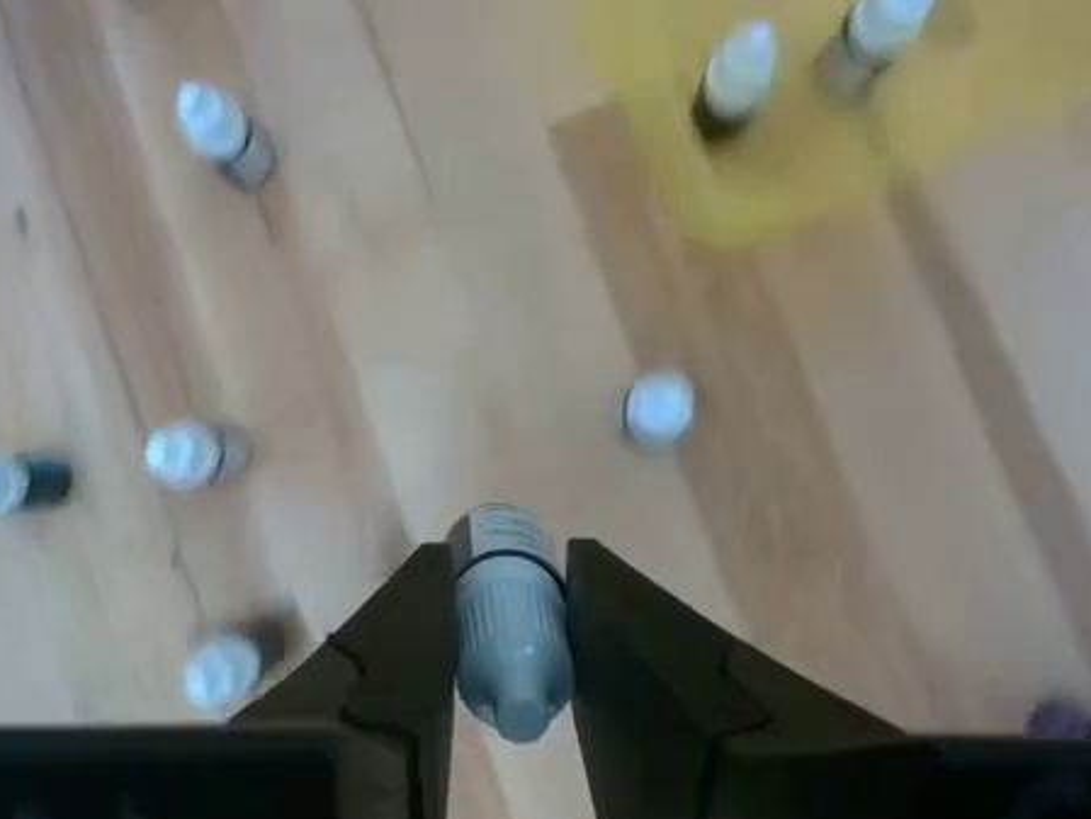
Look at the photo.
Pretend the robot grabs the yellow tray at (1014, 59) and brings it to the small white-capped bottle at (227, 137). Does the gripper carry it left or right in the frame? Left
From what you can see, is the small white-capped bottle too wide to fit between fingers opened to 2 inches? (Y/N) N
